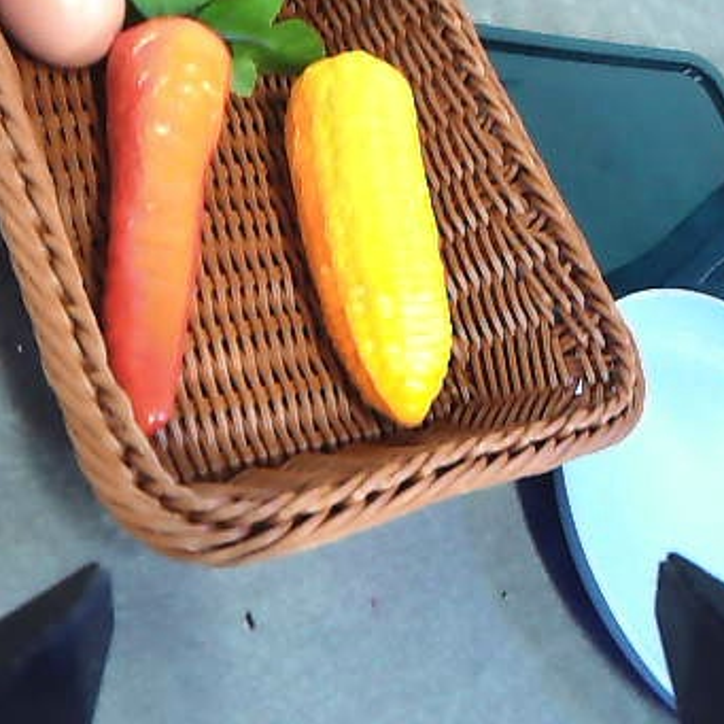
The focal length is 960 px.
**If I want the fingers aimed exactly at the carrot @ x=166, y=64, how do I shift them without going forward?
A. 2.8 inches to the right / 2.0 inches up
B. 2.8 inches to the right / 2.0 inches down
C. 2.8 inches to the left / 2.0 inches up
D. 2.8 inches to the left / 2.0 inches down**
C. 2.8 inches to the left / 2.0 inches up

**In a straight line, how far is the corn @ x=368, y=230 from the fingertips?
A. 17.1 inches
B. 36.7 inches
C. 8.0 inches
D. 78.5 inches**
C. 8.0 inches

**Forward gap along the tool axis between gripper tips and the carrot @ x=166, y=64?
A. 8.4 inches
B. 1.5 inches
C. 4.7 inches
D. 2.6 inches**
A. 8.4 inches

